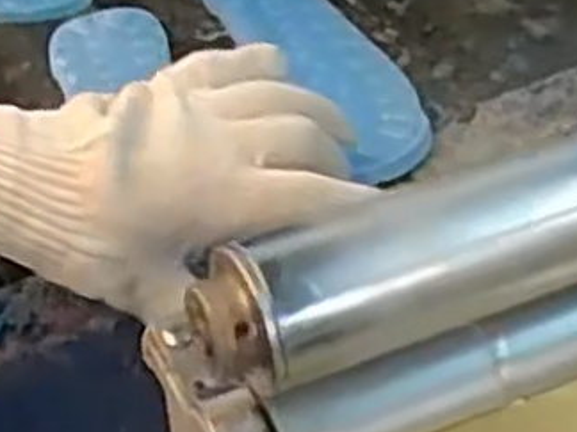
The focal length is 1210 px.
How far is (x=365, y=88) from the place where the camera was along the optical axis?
1.999 feet

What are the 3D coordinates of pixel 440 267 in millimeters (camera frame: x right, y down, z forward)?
(38, 13, 303)

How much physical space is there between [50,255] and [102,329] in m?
0.07

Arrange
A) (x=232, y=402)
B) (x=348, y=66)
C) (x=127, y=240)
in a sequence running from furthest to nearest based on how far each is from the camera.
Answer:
1. (x=348, y=66)
2. (x=127, y=240)
3. (x=232, y=402)

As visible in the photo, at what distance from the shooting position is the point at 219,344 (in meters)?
0.29

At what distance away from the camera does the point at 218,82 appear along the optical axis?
0.48m

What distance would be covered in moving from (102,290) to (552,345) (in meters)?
0.18

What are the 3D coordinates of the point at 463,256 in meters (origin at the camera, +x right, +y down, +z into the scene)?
(0.044, 0.010, 0.306)

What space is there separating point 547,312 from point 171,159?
0.558 ft

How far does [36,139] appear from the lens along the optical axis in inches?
17.44

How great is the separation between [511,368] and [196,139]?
6.81 inches

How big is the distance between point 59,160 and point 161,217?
0.04 metres

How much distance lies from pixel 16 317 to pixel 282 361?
235 mm

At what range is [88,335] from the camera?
493mm

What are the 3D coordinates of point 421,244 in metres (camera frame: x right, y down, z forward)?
(0.033, 0.007, 0.302)

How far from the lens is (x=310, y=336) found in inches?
11.53

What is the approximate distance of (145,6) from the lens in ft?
2.26

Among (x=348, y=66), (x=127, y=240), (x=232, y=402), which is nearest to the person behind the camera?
(x=232, y=402)

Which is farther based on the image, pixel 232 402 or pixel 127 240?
pixel 127 240

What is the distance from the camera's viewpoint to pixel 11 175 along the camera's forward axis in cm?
43.5

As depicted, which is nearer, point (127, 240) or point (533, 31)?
point (127, 240)

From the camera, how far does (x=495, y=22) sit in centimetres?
66.1
